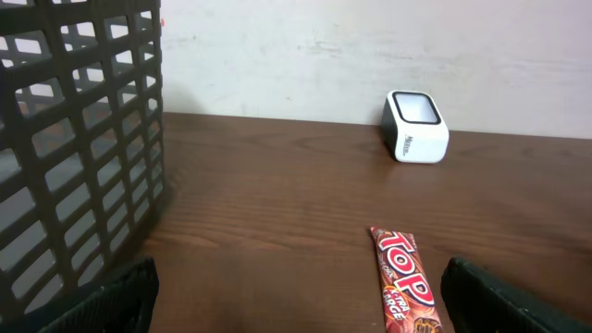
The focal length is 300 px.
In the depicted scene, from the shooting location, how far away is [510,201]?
1.418ft

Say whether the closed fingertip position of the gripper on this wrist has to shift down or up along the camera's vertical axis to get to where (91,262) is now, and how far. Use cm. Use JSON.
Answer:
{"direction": "down", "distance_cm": 3.5}

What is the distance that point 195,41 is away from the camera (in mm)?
542

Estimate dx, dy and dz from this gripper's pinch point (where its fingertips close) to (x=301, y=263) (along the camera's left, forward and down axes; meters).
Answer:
(-0.003, 0.214, 0.065)

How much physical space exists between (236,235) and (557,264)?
0.363 meters

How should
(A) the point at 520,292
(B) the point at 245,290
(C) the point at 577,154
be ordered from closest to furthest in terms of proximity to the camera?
(A) the point at 520,292
(B) the point at 245,290
(C) the point at 577,154

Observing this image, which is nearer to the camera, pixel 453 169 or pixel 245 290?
pixel 245 290

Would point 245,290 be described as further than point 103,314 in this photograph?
Yes

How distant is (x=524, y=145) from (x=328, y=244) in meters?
0.522

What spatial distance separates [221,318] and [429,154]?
0.400m

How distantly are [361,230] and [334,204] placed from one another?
0.174ft

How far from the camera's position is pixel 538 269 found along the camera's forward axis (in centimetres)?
32.6

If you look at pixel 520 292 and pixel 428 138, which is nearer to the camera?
pixel 520 292

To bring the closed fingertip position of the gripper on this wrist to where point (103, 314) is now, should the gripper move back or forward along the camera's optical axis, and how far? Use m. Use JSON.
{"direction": "back", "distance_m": 0.023}

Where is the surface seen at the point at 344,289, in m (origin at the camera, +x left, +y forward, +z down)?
(-0.044, 0.286, 0.117)

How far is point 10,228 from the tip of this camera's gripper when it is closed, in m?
0.146

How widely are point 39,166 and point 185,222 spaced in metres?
0.203

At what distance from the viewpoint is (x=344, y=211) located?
0.385m

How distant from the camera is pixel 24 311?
164 millimetres

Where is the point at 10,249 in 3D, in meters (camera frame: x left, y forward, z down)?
(0.151, 0.156, 0.043)

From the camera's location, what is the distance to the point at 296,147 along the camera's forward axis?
20.53 inches

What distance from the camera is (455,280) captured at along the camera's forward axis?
0.090m

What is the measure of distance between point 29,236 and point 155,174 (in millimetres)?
148

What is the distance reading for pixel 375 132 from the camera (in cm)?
60.2

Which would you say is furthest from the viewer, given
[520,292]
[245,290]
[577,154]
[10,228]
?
[577,154]

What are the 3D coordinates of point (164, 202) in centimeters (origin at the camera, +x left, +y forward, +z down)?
(16.7, 37.2, 4.3)

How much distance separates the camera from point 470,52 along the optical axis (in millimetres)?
557
